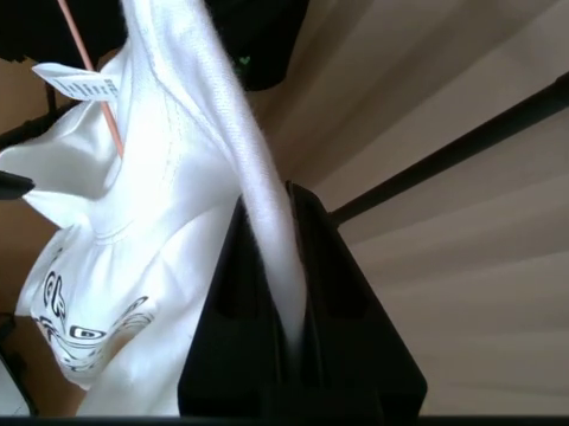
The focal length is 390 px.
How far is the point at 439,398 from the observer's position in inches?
47.07

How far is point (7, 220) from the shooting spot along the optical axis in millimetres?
989

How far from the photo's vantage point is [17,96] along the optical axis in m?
1.111

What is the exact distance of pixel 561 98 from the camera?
0.888ft

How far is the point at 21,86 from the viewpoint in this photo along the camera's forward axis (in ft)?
3.693

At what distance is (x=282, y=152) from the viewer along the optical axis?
124.2 cm

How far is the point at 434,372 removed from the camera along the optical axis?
123.3 centimetres

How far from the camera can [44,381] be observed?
2.898 ft
